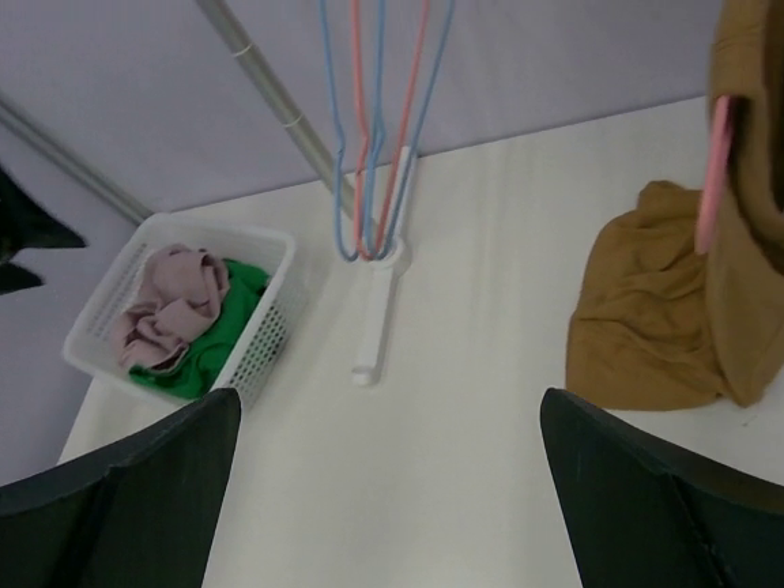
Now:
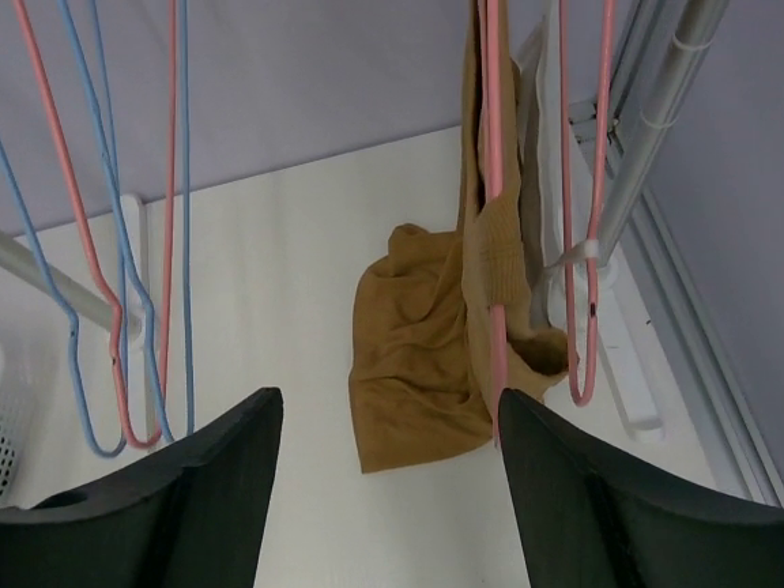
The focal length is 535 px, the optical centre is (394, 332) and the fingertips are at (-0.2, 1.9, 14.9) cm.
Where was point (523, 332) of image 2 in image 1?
[762, 206]
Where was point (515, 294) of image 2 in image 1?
[741, 84]
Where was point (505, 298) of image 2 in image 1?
[729, 89]
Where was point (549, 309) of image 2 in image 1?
out of view
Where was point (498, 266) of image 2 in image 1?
[727, 56]
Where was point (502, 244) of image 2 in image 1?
[735, 33]
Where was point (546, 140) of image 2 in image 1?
out of view
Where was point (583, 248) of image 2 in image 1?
out of view
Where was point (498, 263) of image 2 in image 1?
[727, 53]
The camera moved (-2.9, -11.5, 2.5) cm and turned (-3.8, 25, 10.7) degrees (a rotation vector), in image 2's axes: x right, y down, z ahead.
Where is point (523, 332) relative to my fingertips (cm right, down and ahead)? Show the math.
Same point in image 1: (762, 206)
Lens distortion: small
With the camera's turn undone = (762, 206) rotated by (3.8, -25, -10.7) degrees = (462, 154)
Parallax in y = 154 − 332 = -178 px
Pixels from centre = 154 − 332 = -178 px
Depth = (focal length × move down − pixels from centre × move ahead) / parallax = (535 × (-11.5) − (-178) × 2.5) / (-178) = (-6152.5 − (-445)) / (-178) = -5707.5 / (-178) = 32.1 cm
Right of the camera = (x − centre x) × depth / focal length = (523 − 394) × 32.1 / 535 = 7.7 cm
Down from the camera = (y − centre y) × depth / focal length = (332 − 332) × 32.1 / 535 = 0.0 cm
Offset = (right, down, depth) − fingertips = (7.7, 0.0, 32.1) − (-0.2, 1.9, 14.9) = (7.9, -1.9, 17.2) cm
Between the fingers? no
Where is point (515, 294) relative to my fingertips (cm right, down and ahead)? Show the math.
Same point in image 1: (741, 84)
Lens distortion: small
With the camera's turn undone = (741, 84) rotated by (3.8, -25, -10.7) degrees = (429, 45)
Parallax in y = 45 − 294 = -249 px
Pixels from centre = 45 − 332 = -287 px
Depth = (focal length × move down − pixels from centre × move ahead) / parallax = (535 × (-11.5) − (-287) × 2.5) / (-249) = (-6152.5 − (-717.5)) / (-249) = -5435 / (-249) = 21.8 cm
Right of the camera = (x − centre x) × depth / focal length = (515 − 394) × 21.8 / 535 = 4.9 cm
Down from the camera = (y − centre y) × depth / focal length = (294 − 332) × 21.8 / 535 = -1.5 cm
Offset = (right, down, depth) − fingertips = (4.9, -1.5, 21.8) − (-0.2, 1.9, 14.9) = (5.1, -3.4, 6.9) cm
Between the fingers? no
